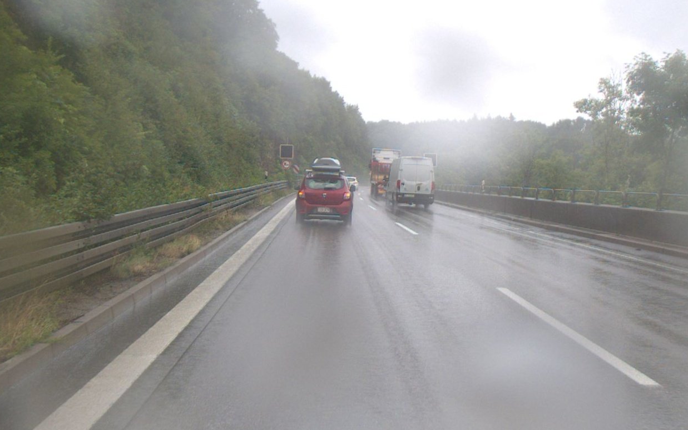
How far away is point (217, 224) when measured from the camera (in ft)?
74.6

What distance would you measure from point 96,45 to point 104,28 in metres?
8.12

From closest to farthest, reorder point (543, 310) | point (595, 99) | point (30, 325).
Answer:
point (30, 325)
point (543, 310)
point (595, 99)

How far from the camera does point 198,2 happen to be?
63.2m

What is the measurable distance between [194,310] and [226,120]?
33170 mm

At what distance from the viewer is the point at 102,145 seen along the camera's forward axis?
19.6m

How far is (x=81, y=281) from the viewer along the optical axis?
11.0 meters

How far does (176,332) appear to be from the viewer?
874cm

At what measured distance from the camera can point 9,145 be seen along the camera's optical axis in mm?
14719

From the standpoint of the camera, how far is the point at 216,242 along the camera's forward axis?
1746cm

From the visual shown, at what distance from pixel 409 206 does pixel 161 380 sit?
38989 millimetres

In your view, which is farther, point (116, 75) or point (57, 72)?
point (116, 75)

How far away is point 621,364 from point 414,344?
1777 mm

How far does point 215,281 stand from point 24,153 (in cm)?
501

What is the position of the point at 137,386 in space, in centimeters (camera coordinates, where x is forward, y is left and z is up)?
(651, 148, -116)

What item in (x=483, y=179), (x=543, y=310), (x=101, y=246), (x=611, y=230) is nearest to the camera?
(x=543, y=310)

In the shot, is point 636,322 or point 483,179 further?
point 483,179

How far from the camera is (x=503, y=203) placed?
130ft

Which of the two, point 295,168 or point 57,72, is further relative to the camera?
point 295,168

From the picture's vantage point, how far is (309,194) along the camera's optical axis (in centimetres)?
2618

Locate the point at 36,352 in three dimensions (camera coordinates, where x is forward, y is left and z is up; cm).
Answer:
(718, 241, -102)

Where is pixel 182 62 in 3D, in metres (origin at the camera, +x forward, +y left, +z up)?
(41.89, 7.55, 6.82)

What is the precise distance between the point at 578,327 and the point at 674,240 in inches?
481
